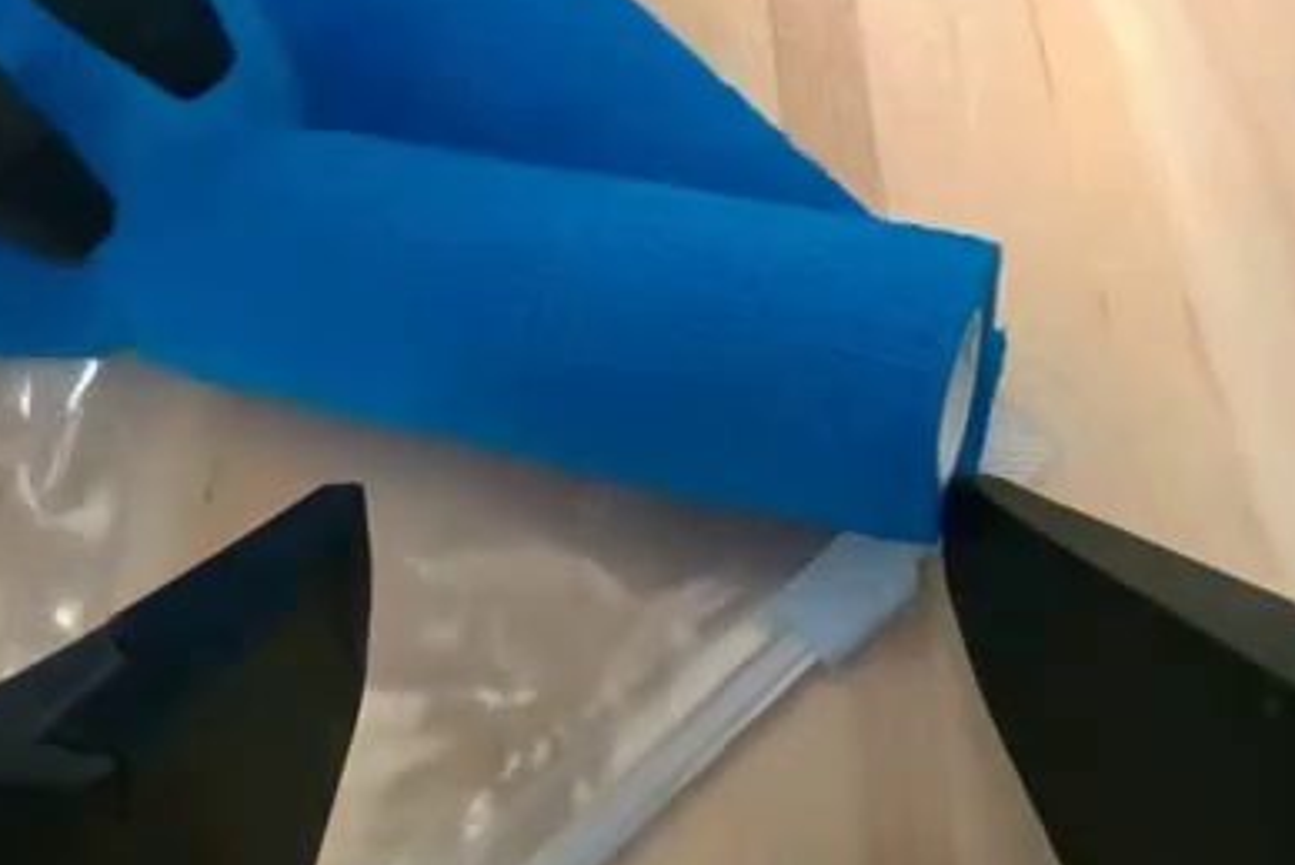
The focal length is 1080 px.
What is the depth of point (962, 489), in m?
0.10
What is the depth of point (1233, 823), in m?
0.07
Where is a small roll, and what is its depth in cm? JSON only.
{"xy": [702, 345], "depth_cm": 10.3}
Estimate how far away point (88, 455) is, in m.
0.16
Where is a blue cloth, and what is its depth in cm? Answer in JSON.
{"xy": [478, 238], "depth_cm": 11.6}
